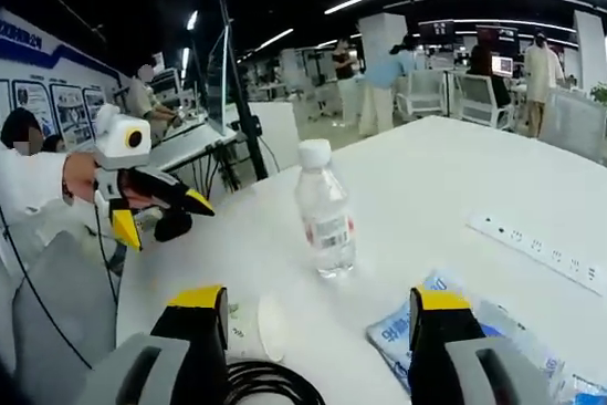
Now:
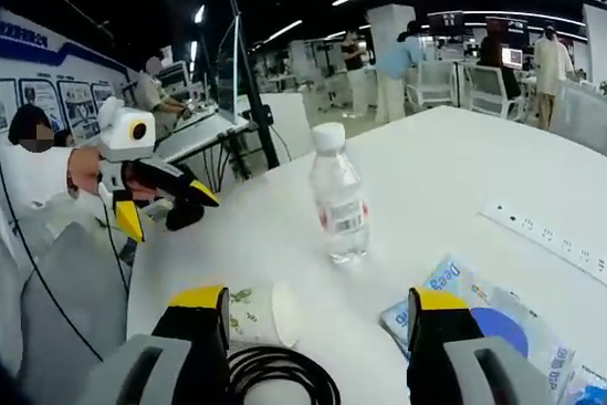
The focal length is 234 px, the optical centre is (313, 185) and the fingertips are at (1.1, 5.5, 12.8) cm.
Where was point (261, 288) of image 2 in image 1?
[247, 303]
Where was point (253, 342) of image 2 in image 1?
[239, 357]
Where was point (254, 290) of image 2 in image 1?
[241, 305]
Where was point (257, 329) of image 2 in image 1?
[243, 344]
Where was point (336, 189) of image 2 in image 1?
[322, 205]
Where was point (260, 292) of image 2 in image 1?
[246, 308]
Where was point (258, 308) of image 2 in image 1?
[245, 324]
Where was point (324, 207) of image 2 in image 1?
[310, 223]
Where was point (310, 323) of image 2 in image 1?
[296, 338]
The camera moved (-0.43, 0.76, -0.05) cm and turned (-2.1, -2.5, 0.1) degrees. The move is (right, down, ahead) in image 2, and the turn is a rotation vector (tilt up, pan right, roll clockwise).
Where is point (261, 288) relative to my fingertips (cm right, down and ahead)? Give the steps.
Match in image 1: (247, 303)
Lens distortion: too large to triangulate
Depth by eye ≈ 20.7 cm
Right of the camera ≈ -5.1 cm
Down from the camera ≈ 10.0 cm
From the fingertips = (right, down, depth) - fingertips = (-5.1, 10.0, 20.7) - (1.1, 5.5, 12.8) = (-6.2, 4.5, 7.9) cm
Between the fingers? no
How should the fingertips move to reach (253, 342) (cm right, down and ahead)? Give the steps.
Match in image 1: (239, 357)
Lens distortion: too large to triangulate
Depth by eye ≈ 17.9 cm
Right of the camera ≈ -5.7 cm
Down from the camera ≈ 14.9 cm
From the fingertips = (right, down, depth) - fingertips = (-5.7, 14.9, 17.9) - (1.1, 5.5, 12.8) = (-6.8, 9.4, 5.1) cm
Between the fingers? no
